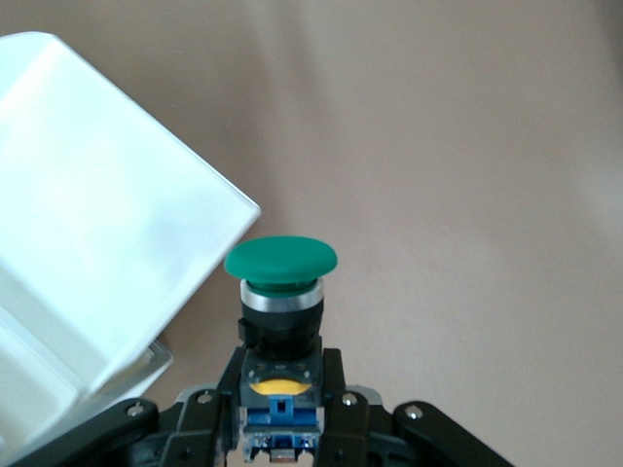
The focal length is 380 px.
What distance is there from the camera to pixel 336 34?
1.370 ft

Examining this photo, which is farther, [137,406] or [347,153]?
[347,153]

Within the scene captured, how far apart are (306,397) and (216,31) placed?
16.74 inches

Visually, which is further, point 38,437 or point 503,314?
point 503,314

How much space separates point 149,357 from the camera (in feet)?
1.279

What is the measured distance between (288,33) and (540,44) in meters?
0.278

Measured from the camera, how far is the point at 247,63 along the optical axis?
1.376 ft

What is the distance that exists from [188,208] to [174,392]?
0.683ft

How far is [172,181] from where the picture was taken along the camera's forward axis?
0.348m

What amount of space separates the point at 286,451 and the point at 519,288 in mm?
355

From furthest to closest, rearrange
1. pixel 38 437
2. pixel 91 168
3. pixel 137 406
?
pixel 91 168
pixel 38 437
pixel 137 406

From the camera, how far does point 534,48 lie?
1.342 ft

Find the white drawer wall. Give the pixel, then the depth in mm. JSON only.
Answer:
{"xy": [107, 244], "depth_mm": 348}

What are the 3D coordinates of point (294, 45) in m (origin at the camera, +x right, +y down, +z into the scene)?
(-0.022, -0.212, 0.419)

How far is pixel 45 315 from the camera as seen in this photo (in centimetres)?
34.4

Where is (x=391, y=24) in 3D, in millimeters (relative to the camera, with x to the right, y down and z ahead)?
(86, -234, 416)

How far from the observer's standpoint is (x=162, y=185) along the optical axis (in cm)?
34.8

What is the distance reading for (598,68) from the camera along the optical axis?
1.333 feet
